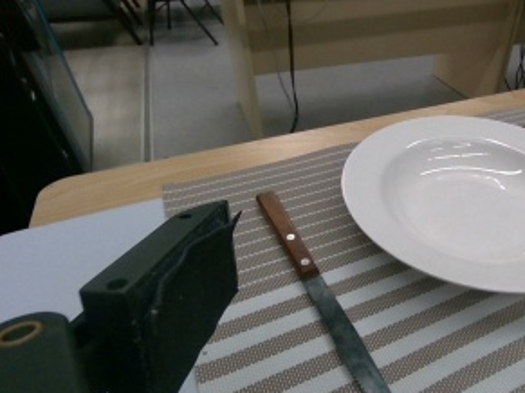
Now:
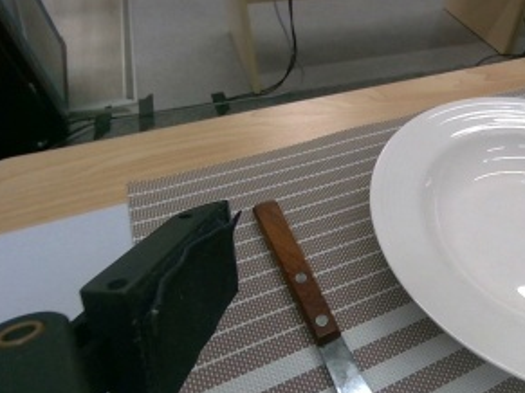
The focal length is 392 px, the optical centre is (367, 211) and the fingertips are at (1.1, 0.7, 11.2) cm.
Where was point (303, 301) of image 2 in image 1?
[292, 251]
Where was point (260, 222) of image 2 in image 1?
[261, 205]
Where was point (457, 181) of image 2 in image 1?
[409, 174]
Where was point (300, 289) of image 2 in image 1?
[290, 244]
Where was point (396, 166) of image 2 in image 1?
[361, 165]
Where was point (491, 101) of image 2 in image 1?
[434, 119]
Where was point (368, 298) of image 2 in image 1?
[343, 252]
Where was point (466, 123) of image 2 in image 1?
[414, 133]
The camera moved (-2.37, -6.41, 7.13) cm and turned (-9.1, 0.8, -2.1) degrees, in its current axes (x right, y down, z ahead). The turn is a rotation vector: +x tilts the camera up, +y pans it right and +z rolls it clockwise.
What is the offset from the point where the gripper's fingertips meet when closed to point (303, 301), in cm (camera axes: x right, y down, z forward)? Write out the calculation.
Same point in image 1: (292, 251)
Lens distortion: small
With the camera's turn undone = (292, 251) rotated by (9.1, -0.8, 2.1) degrees = (286, 186)
Shift in y = 186 - 301 = -115 px
Pixels from centre = 186 - 211 = -25 px
Depth = (focal length × move down - pixels from centre × move ahead) / shift = (392 × (-6.41) - (-25) × 7.13) / (-115) = (-2512.72 - (-178.25)) / (-115) = -2334.47 / (-115) = 20.3 cm
Right of the camera = (x - centre x) × depth / focal length = (303 - 367) × 20.3 / 392 = -3.3 cm
Down from the camera = (y - centre y) × depth / focal length = (301 - 211) × 20.3 / 392 = 4.7 cm
Offset = (right, down, depth) - fingertips = (-3.3, 4.7, 20.3) - (1.1, 0.7, 11.2) = (-4.4, 4.0, 9.1) cm
Between the fingers? no
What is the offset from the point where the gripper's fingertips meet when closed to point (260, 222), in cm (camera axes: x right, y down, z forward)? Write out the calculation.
Same point in image 1: (261, 205)
Lens distortion: small
With the camera's turn undone = (261, 205) rotated by (9.1, -0.8, 2.1) degrees = (255, 138)
Shift in y = 138 - 222 = -84 px
Pixels from centre = 138 - 211 = -73 px
Depth = (focal length × move down - pixels from centre × move ahead) / shift = (392 × (-6.41) - (-73) × 7.13) / (-84) = (-2512.72 - (-520.49)) / (-84) = -1992.23 / (-84) = 23.7 cm
Right of the camera = (x - centre x) × depth / focal length = (260 - 367) × 23.7 / 392 = -6.5 cm
Down from the camera = (y - centre y) × depth / focal length = (222 - 211) × 23.7 / 392 = 0.7 cm
Offset = (right, down, depth) - fingertips = (-6.5, 0.7, 23.7) - (1.1, 0.7, 11.2) = (-7.6, 0.0, 12.5) cm
Between the fingers? no
